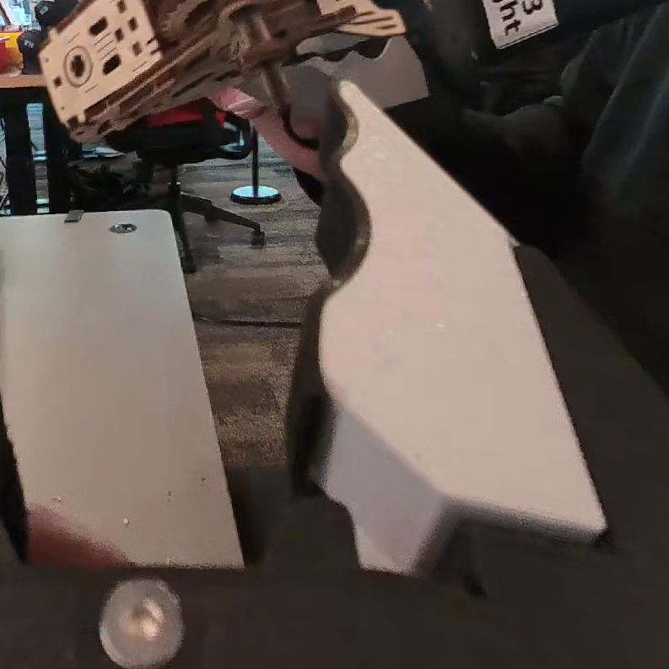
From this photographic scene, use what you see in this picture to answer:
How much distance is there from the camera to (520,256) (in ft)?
0.319

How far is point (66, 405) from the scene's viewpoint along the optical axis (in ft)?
1.591

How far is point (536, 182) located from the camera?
16.09 inches

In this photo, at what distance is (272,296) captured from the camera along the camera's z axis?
7.615 ft

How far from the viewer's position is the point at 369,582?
6.1 cm

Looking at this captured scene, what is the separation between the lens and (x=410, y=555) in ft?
0.252

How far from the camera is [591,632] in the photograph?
0.067 m
